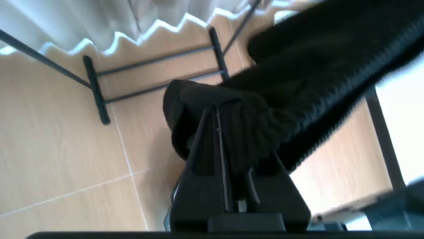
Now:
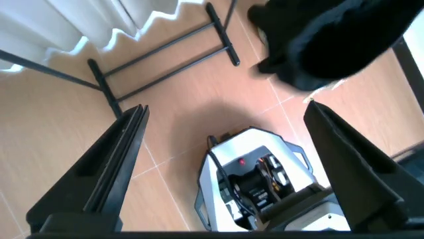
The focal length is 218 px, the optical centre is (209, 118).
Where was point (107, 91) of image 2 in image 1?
[97, 90]
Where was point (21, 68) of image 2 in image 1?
[13, 51]
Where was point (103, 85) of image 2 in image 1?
[94, 84]
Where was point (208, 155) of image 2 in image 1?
hidden
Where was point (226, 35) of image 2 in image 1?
[223, 60]
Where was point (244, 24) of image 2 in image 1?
[241, 55]
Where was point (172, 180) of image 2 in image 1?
[145, 192]
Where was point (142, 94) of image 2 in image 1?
[132, 100]
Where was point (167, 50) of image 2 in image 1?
[165, 63]
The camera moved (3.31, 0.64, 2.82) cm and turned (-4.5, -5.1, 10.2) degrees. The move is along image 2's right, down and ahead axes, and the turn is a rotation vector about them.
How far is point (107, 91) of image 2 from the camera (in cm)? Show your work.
In image 1: (97, 90)
Lens distortion: small
With the camera's turn undone = (97, 90) rotated by (4.5, 5.1, -10.2) degrees = (115, 92)
Parallax in x = 115 − 107 = 8 px, too small to triangulate
Depth ≈ 123.2 cm
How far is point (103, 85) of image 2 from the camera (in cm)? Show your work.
In image 1: (94, 84)
Lens distortion: small
With the camera's turn undone = (94, 84) rotated by (4.5, 5.1, -10.2) degrees = (111, 87)
Parallax in x = 111 − 103 = 8 px, too small to triangulate
Depth ≈ 123.1 cm
